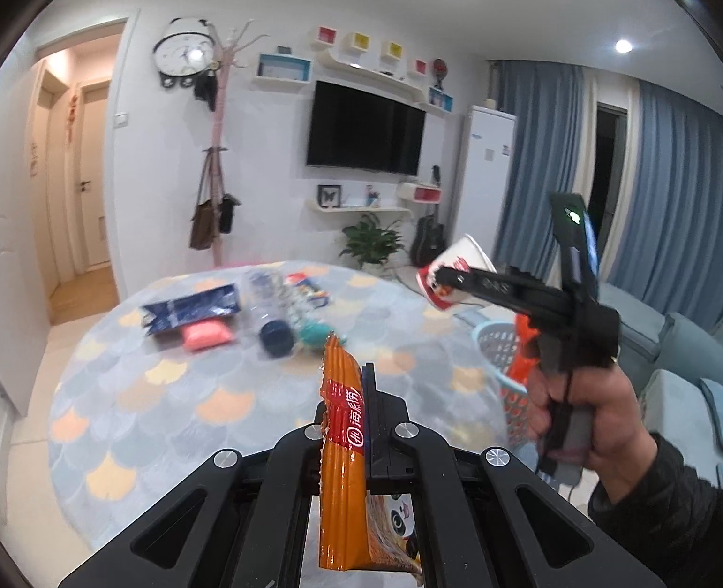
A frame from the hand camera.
depth to the spot at pixel x=375, y=162 (m) ... 2.07
camera depth of the spot at pixel x=426, y=71 (m) ... 1.96
camera distance difference the spot at pixel x=401, y=98 vs the spot at pixel x=303, y=371 (m) ... 1.68
depth offset the spot at pixel x=311, y=94 relative to the spot at pixel x=285, y=504 (m) ... 1.54
the spot at pixel x=375, y=162 / the spot at pixel x=311, y=94 distance (m) ... 0.74
dist the spot at pixel x=356, y=77 to the spot at pixel x=303, y=371 (m) ... 2.17
depth of the spot at pixel x=356, y=77 (m) ... 1.68
